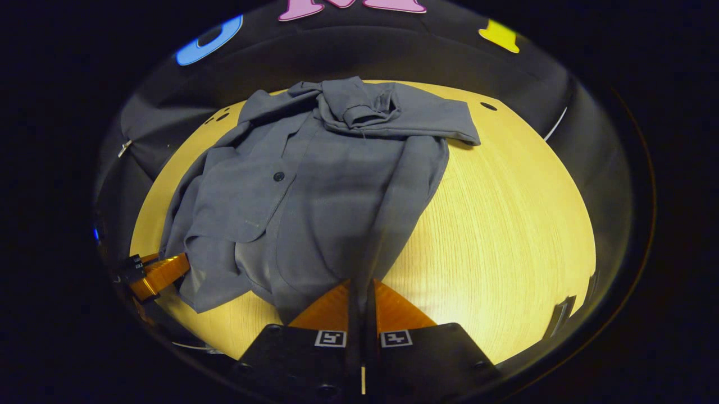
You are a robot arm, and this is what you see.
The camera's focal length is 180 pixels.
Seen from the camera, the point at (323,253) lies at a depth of 15.2 cm.
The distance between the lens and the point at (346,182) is 20.0 cm.
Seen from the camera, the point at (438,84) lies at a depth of 42.9 cm.
